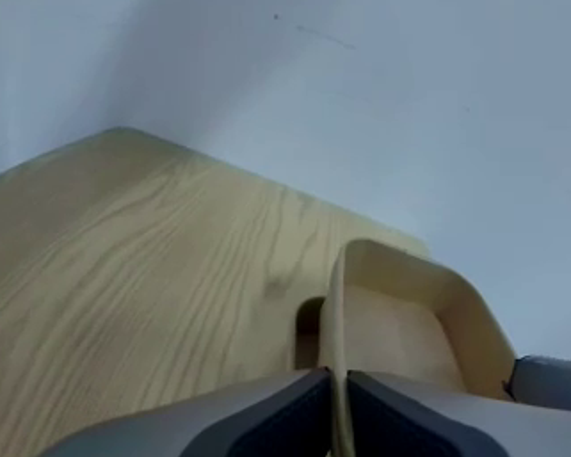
Q: Next: the spot at (495, 207) or the spot at (216, 452), which is closer to the camera?
A: spot at (216, 452)
Q: Depth to the spot at (120, 210), please. Measure in inches. Digits only.
A: 10.9
Q: Depth estimate for the spot at (511, 112), please. Measure in inches. Digits only.
A: 13.0
Q: Guess how far the spot at (296, 77) is from the lens. Measure in inches. Digits only.
A: 14.9
Q: If I'm looking through this camera, how far away is the spot at (388, 148)? Measure in inches. Digits only.
A: 15.8
Q: Tell me how far into the scene the spot at (491, 72) sits, measured from the camera. Measure in inches. Digits only.
A: 12.3
Q: What's the 3D distance the spot at (495, 207) to the spot at (511, 112)? Measure in inches. Digits only.
A: 7.0
Q: Measure the spot at (296, 77) to the spot at (216, 452), straight line. Measure in inches. Digits only.
A: 16.9
